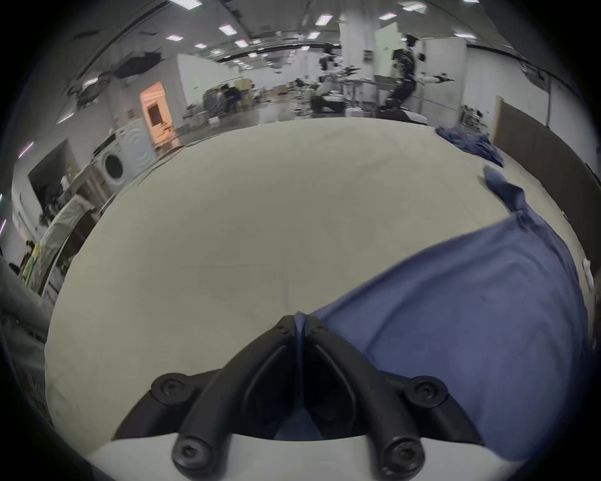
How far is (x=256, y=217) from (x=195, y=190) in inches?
6.37

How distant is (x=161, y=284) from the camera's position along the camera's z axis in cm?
14.5

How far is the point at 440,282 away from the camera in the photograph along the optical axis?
0.391 feet

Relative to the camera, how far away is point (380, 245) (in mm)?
154

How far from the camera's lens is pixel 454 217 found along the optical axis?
16.9 centimetres

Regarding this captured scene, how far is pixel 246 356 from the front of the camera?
6.9 centimetres

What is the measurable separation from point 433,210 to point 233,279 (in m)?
0.238

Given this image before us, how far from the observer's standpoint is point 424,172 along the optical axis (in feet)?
0.808

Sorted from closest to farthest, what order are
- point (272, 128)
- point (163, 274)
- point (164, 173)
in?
1. point (163, 274)
2. point (164, 173)
3. point (272, 128)

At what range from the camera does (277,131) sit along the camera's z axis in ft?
1.509

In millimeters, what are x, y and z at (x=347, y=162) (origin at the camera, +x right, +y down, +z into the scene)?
(78, -131, 272)

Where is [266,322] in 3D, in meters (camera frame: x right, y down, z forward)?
(-0.025, 0.058, 0.119)

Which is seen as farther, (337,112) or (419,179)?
(337,112)

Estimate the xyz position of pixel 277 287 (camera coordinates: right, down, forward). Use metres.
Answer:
(-0.019, 0.036, 0.137)

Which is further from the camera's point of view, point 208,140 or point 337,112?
point 337,112

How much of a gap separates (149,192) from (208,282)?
360mm

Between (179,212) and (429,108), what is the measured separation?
12.017 ft

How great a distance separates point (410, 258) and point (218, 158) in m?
0.420

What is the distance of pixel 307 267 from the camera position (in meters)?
0.147

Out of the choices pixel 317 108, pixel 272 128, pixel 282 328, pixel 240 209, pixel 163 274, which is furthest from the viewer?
pixel 317 108

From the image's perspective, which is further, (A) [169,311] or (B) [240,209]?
(B) [240,209]

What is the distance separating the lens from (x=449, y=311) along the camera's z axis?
10.3 cm

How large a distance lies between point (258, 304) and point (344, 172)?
0.220 meters
